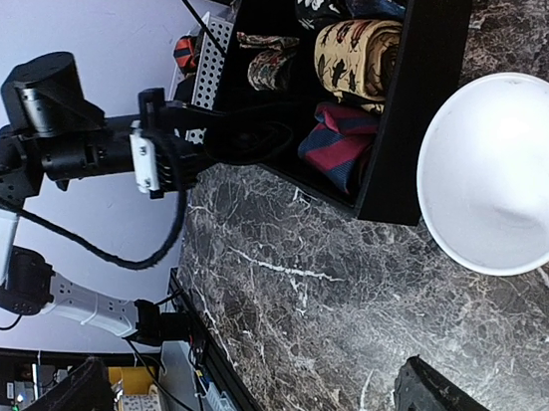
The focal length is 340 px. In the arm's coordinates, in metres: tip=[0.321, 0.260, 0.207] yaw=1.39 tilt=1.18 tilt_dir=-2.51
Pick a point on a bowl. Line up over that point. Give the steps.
Bowl: pixel (499, 163)
Where the gripper would land: (498, 316)
Error right in the image: about 0.020 m
Error up in the image: about 0.102 m
Image right, in the arm's axes = (cos(yaw), sin(yaw)) = (cos(1.39), sin(1.39)) = (0.180, 0.984)
Image up, in the arm's axes = (-sin(yaw), cos(yaw)) = (-0.984, 0.180)
Move = error right * image right + error up * image up = 0.020 * (0.180, 0.984) + 0.102 * (-0.984, 0.180) = (-0.097, 0.038) m
Goal = tip + move = (0.321, 0.260) + (-0.097, 0.038) = (0.224, 0.298) m
Distance to move = sqrt((-0.097)^2 + 0.038^2) = 0.104 m
Already lined up (within 0.02 m)? 0.104 >= 0.02, so no
